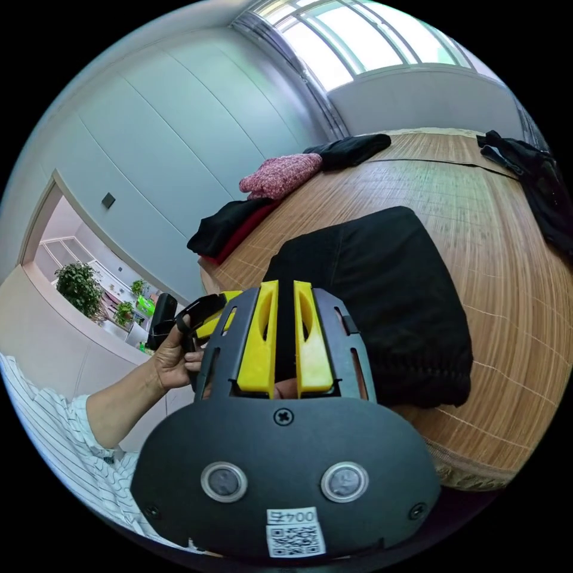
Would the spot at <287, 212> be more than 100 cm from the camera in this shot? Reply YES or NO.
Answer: NO
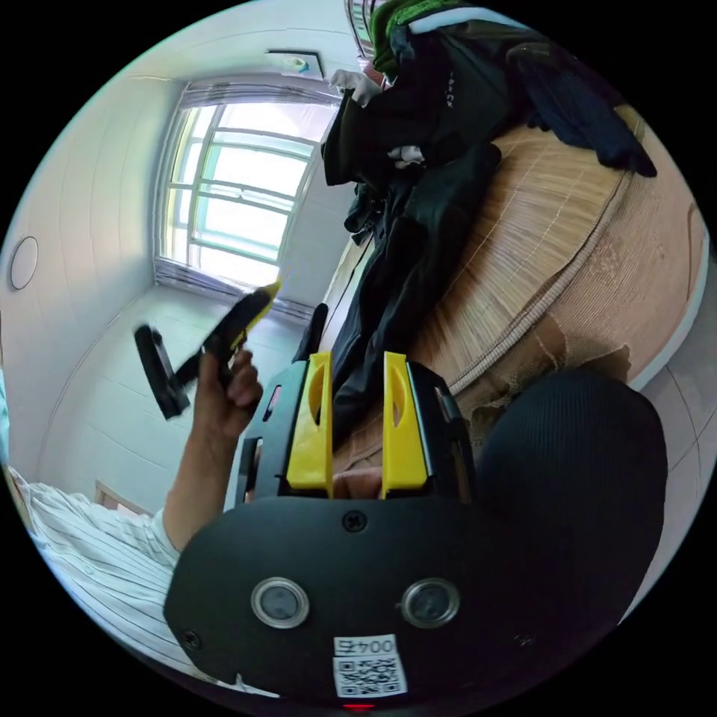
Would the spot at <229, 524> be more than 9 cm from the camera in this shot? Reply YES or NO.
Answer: NO
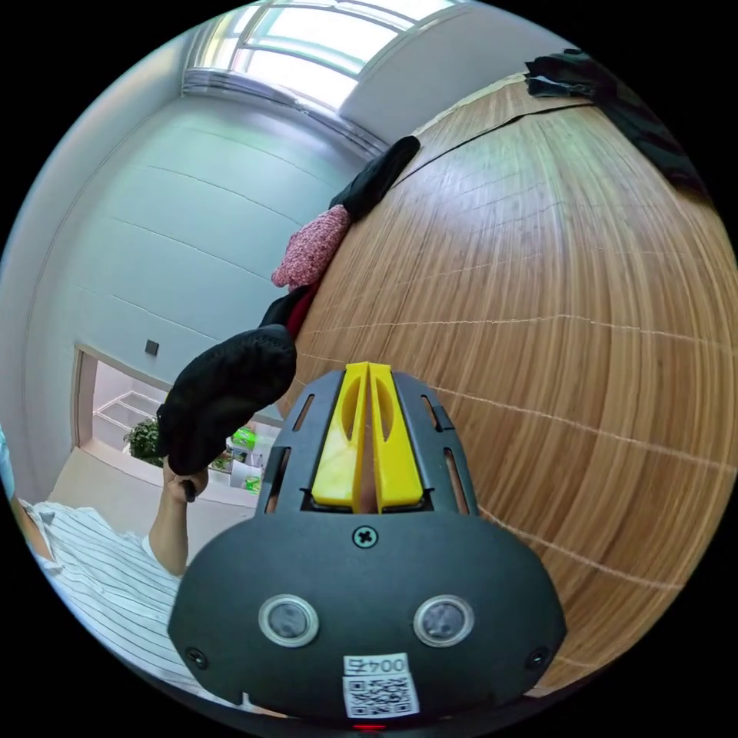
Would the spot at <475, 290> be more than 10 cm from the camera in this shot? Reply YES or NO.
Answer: YES
